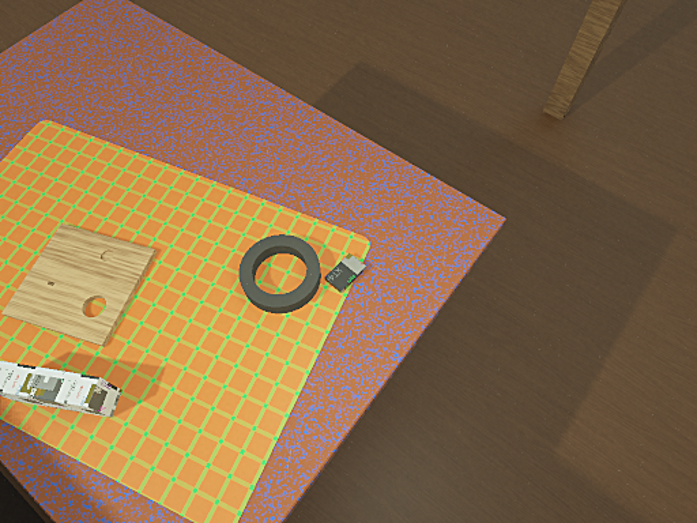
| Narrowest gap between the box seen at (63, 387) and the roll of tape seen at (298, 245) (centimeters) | 20 cm |
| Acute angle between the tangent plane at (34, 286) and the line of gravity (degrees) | 90 deg |
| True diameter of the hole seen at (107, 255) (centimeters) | 2 cm |
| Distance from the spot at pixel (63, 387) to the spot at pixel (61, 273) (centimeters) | 20 cm |
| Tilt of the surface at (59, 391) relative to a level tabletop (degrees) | 0 deg |
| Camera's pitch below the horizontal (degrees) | 62 deg |
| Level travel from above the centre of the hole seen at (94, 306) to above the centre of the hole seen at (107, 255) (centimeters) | 8 cm |
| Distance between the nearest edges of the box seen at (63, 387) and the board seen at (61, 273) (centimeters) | 5 cm |
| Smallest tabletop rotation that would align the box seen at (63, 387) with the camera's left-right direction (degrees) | 9 deg |
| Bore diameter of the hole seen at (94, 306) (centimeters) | 3 cm |
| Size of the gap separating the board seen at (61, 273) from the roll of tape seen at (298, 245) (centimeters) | 14 cm |
